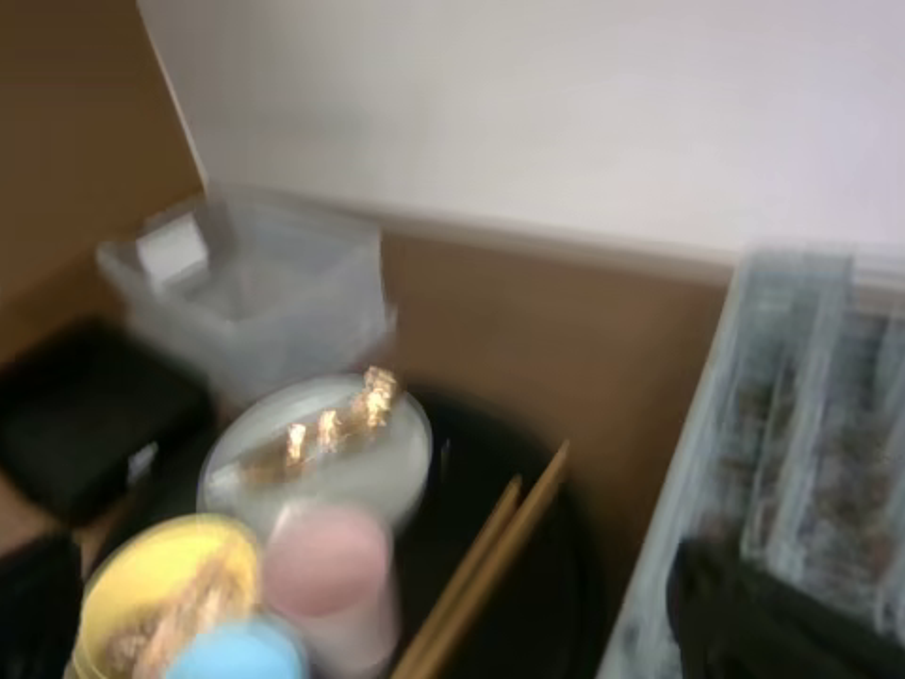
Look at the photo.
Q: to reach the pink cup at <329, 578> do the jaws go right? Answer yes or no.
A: No.
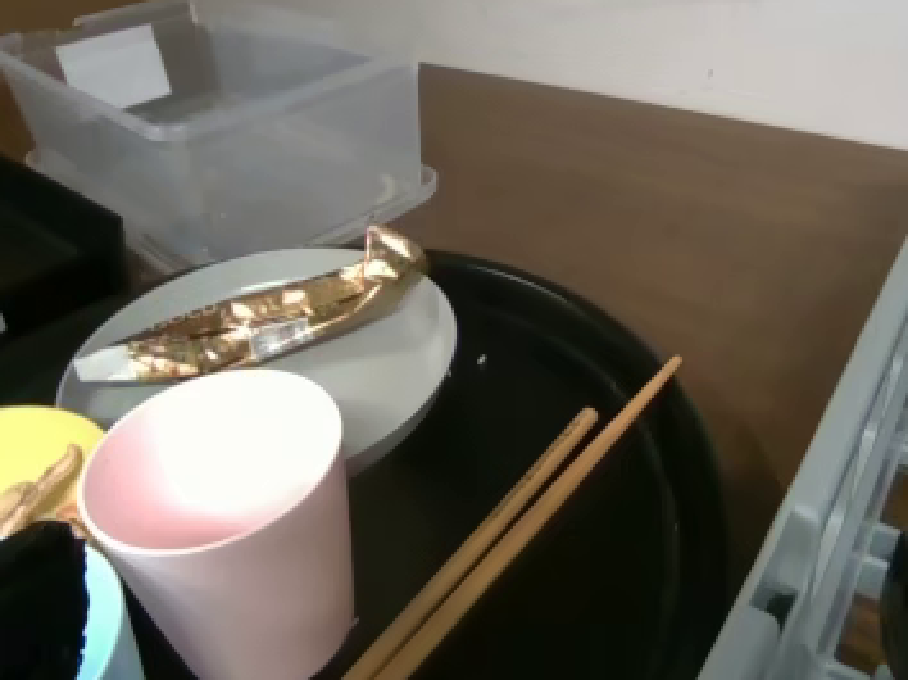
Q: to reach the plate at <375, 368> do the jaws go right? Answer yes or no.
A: No.
